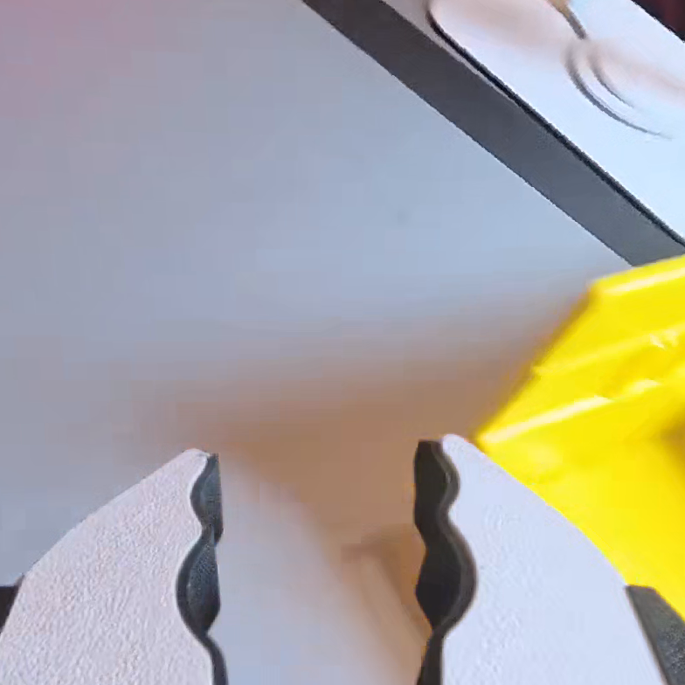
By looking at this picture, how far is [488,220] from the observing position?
356 millimetres

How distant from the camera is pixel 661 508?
26.8 centimetres

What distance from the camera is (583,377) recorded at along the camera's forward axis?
8.05 inches

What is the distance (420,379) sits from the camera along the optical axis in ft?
0.926

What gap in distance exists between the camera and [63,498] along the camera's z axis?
213mm

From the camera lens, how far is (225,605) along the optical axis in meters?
0.203

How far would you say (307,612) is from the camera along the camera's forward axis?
208mm

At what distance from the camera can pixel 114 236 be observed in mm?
289

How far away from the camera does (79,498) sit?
21.4cm
